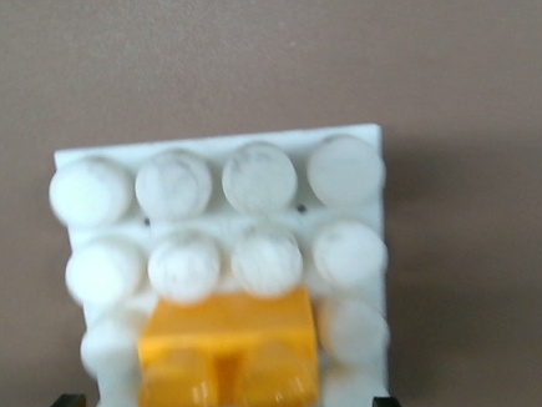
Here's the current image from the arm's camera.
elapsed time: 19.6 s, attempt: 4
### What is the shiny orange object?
a toy building block

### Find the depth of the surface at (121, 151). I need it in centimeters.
About 19.5cm

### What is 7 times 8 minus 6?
50

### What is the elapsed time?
19.6 s

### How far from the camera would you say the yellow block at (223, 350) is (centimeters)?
About 16.4cm

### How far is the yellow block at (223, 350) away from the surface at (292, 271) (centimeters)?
About 4.3cm

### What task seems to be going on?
stacking toy blocks

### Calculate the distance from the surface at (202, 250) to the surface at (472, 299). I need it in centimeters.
About 12.1cm

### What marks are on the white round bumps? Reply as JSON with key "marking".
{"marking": "faint grey smudges"}

